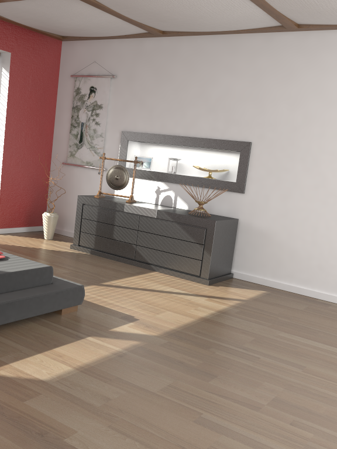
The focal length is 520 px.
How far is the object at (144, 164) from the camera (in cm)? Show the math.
Edges: (137, 158), (152, 158)
Real size ~ 17.7 cm
Size in pixels = 152 - 137 = 15 px
Distance = focal length * real size / size in pixels = 520 * 17.7 / 15 = 613.6 cm
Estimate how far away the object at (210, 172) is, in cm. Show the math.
Edges: (193, 166), (228, 170)
Real size ~ 37.7 cm
Size in pixels = sqrt((228 - 193)**2 + (170 - 166)**2) = 35 px
Distance = focal length * real size / size in pixels = 520 * 37.7 / 35 = 560.1 cm
